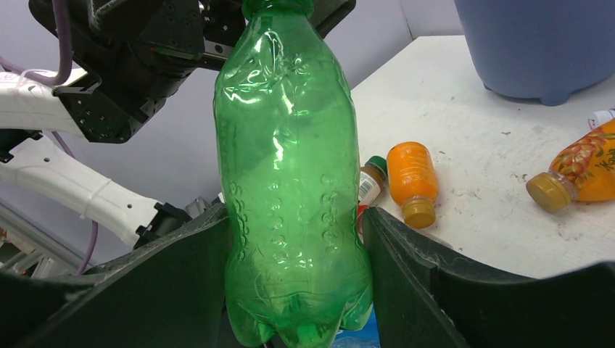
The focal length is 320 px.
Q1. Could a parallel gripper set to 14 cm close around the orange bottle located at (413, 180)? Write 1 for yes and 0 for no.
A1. 1

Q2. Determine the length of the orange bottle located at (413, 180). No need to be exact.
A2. 12 cm

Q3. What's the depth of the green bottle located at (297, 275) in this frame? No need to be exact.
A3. 11 cm

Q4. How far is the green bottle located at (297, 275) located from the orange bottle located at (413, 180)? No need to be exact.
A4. 33 cm

